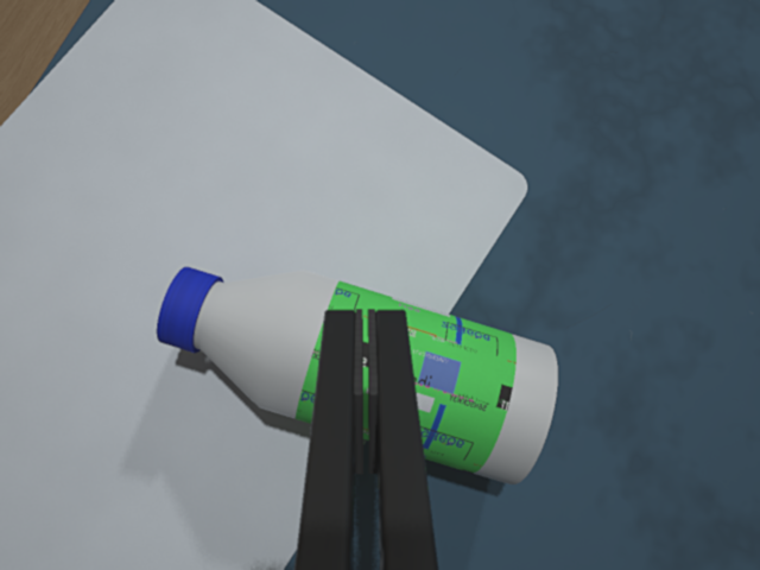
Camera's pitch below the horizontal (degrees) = 78
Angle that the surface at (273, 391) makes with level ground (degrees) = 47
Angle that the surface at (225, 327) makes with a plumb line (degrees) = 61
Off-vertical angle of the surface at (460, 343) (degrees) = 58
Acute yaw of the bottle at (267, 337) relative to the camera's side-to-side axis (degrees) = 17
